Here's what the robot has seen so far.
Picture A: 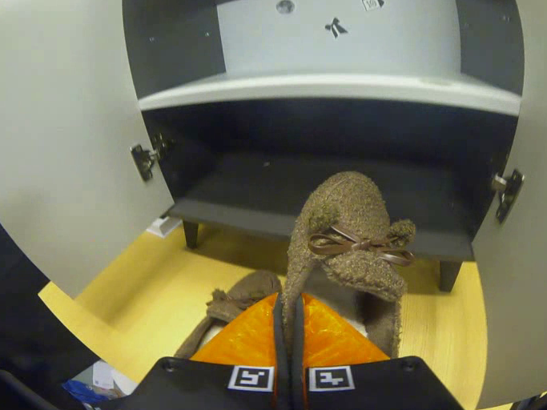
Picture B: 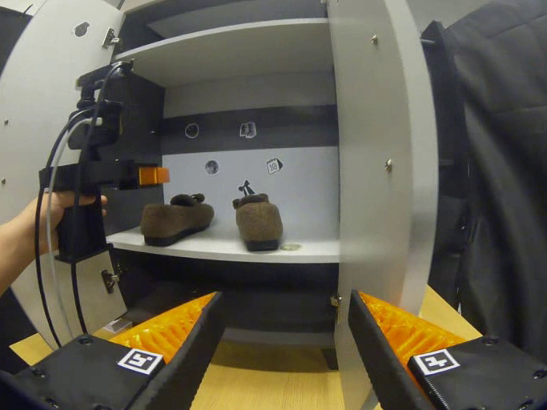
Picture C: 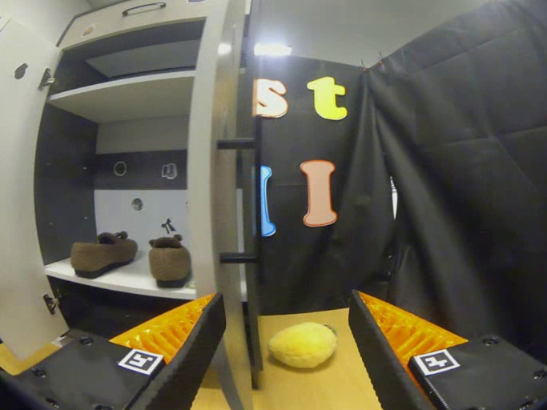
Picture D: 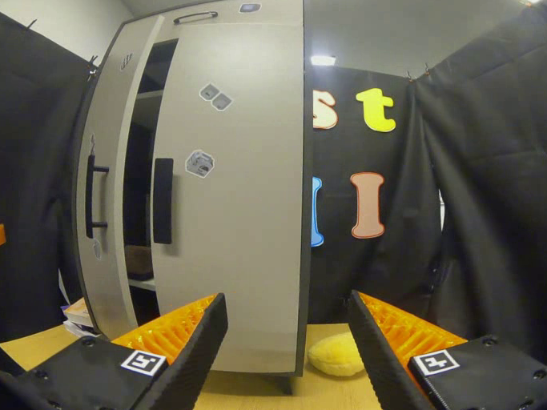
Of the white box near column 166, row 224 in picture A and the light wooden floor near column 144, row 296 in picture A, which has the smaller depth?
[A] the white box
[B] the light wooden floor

B

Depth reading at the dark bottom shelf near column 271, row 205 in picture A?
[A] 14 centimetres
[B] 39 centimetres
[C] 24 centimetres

B

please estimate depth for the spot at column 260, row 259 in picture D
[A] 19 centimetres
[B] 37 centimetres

B

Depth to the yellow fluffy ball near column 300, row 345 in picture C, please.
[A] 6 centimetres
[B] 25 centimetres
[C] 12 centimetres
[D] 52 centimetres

D

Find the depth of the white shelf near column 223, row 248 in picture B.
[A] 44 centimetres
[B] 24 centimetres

A

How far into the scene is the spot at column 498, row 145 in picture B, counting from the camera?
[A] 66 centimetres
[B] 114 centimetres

A

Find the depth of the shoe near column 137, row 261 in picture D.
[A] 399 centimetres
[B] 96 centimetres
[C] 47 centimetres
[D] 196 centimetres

C

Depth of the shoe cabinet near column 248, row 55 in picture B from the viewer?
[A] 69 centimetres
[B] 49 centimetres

B

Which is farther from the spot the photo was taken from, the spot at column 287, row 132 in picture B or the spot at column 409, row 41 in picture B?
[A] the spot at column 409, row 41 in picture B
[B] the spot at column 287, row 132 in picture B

B

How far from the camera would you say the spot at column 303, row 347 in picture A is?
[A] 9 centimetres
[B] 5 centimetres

A

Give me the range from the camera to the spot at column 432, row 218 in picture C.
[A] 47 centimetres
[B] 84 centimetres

B

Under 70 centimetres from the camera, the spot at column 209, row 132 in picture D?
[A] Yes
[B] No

A

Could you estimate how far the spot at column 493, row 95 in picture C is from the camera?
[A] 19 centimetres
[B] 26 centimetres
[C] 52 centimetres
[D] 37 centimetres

C

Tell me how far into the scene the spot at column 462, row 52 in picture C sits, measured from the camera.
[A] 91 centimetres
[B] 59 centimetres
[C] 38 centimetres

B

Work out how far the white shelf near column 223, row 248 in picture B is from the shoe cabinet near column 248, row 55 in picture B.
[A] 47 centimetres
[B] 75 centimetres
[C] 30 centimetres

A

